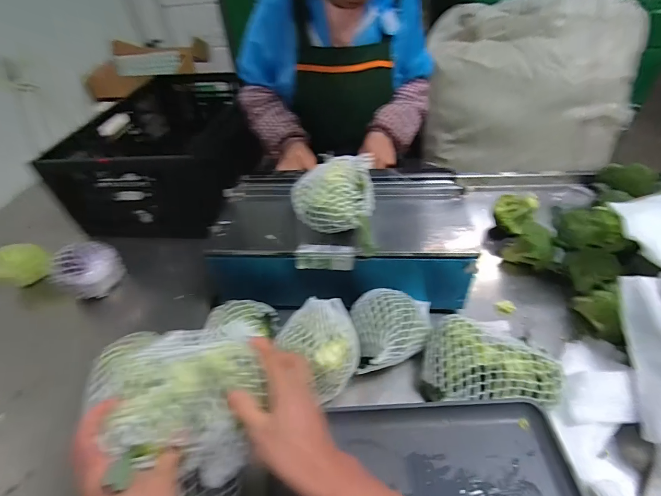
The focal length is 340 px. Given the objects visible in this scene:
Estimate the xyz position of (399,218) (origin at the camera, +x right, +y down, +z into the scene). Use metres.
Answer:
(0.149, -0.064, 0.745)

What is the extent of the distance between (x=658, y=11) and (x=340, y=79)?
6.596 ft

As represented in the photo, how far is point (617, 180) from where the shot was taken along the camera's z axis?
96.7cm

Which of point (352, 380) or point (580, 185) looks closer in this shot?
point (352, 380)

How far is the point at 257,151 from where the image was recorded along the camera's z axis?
1.134m

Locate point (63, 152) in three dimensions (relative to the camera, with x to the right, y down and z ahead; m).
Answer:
(-0.707, -0.253, 0.913)

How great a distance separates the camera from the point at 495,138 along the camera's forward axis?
1701 mm

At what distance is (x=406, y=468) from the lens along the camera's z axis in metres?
0.397

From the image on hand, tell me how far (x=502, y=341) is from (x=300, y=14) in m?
0.812

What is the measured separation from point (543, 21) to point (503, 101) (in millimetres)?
365

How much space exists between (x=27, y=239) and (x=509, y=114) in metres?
1.942

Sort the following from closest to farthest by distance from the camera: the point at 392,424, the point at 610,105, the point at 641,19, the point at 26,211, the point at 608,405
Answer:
the point at 392,424 < the point at 608,405 < the point at 26,211 < the point at 641,19 < the point at 610,105

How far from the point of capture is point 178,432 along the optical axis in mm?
321

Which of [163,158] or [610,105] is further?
[610,105]

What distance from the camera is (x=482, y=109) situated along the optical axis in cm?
166.8

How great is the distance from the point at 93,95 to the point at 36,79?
0.183 m

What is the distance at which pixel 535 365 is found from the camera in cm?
52.2

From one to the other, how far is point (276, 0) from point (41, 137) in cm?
102.4

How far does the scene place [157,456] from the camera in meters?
0.309

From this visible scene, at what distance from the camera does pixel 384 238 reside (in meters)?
0.753

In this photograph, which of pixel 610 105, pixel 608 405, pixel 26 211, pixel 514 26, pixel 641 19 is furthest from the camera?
pixel 514 26

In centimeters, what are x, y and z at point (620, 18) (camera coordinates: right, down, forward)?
(109.6, -86.9, 130.0)
